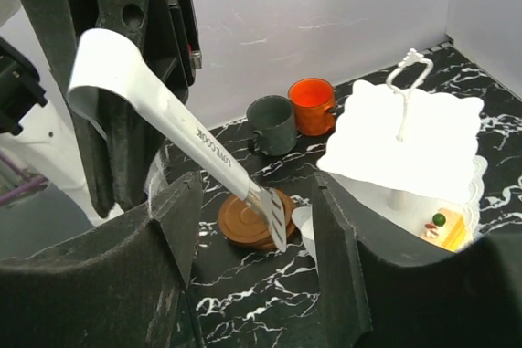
Question: On the screen, to get to the orange cake slice located at (446, 227), which vertical direction does the white three-tier stand located at (403, 124) need to take?
A. down
B. up
Answer: A. down

Question: Quick one: left or right to back the gripper off from the white three-tier stand located at (403, 124)?
A. right
B. left
Answer: B. left

Question: Suppose the gripper slides to the right. Is it moving away from the orange cake slice located at (446, 227)?
A. Yes
B. No
Answer: B. No

